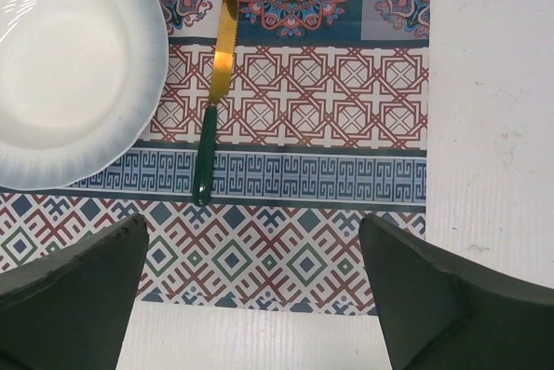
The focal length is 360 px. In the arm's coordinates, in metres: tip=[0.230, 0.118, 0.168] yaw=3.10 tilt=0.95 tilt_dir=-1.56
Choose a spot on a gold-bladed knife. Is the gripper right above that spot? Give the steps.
Gold-bladed knife: pixel (228, 28)
Where the gripper would land: (268, 213)
Error right in the picture ≈ -0.034 m
Error up in the picture ≈ 0.156 m
Picture right, in the arm's axes = (cos(yaw), sin(yaw)) = (cos(3.10), sin(3.10)) = (-0.999, 0.042)
Picture up, in the arm's axes = (-sin(yaw), cos(yaw)) = (-0.042, -0.999)
Move = error right × picture right + error up × picture up = -0.034 × (-0.999, 0.042) + 0.156 × (-0.042, -0.999) = (0.027, -0.157) m
Target = tip + move = (0.230, 0.118) + (0.027, -0.157) = (0.257, -0.039) m
Length of the move = √(0.027² + (-0.157)²) = 0.159 m
Lined up (within 0.02 m)? 0.159 ≥ 0.02, so no
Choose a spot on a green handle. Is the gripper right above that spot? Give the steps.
Green handle: pixel (205, 158)
Where the gripper would land: (268, 213)
Error right in the picture ≈ -0.051 m
Error up in the picture ≈ 0.044 m
Picture right, in the arm's axes = (cos(yaw), sin(yaw)) = (cos(3.10), sin(3.10)) = (-0.999, 0.042)
Picture up, in the arm's axes = (-sin(yaw), cos(yaw)) = (-0.042, -0.999)
Move = error right × picture right + error up × picture up = -0.051 × (-0.999, 0.042) + 0.044 × (-0.042, -0.999) = (0.049, -0.046) m
Target = tip + move = (0.230, 0.118) + (0.049, -0.046) = (0.279, 0.072) m
Length of the move = √(0.049² + (-0.046)²) = 0.067 m
Lined up (within 0.02 m)? 0.067 ≥ 0.02, so no
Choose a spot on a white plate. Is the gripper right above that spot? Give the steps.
White plate: pixel (62, 32)
Where the gripper would land: (268, 213)
Error right in the picture ≈ -0.176 m
Error up in the picture ≈ 0.154 m
Picture right, in the arm's axes = (cos(yaw), sin(yaw)) = (cos(3.10), sin(3.10)) = (-0.999, 0.042)
Picture up, in the arm's axes = (-sin(yaw), cos(yaw)) = (-0.042, -0.999)
Move = error right × picture right + error up × picture up = -0.176 × (-0.999, 0.042) + 0.154 × (-0.042, -0.999) = (0.169, -0.161) m
Target = tip + move = (0.230, 0.118) + (0.169, -0.161) = (0.399, -0.043) m
Length of the move = √(0.169² + (-0.161)²) = 0.233 m
Lined up (within 0.02 m)? 0.233 ≥ 0.02, so no
